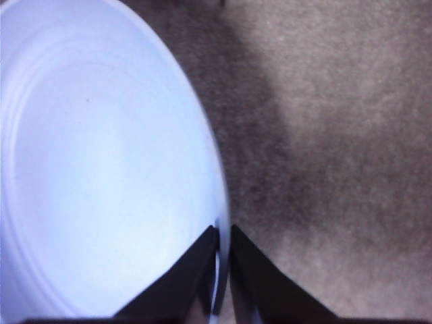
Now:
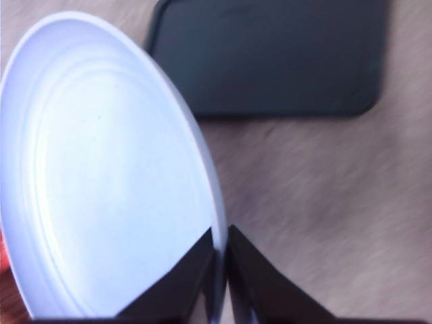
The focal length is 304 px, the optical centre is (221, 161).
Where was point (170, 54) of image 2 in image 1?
out of view
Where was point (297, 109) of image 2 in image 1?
out of view
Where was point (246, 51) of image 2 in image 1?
out of view
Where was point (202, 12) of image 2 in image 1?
out of view
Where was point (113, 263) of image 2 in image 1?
out of view
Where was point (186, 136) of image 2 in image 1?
moved
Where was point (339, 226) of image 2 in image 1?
[335, 208]
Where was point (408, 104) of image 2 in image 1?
out of view
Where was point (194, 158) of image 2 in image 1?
moved
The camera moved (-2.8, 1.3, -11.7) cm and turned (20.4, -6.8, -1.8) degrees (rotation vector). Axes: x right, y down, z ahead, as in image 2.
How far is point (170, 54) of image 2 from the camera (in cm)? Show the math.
Same point in image 1: out of view, so can't triangulate
Depth by eye ~ 35.3 cm
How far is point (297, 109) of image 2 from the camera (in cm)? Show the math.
Same point in image 1: out of view, so can't triangulate
Depth by eye ~ 24.9 cm
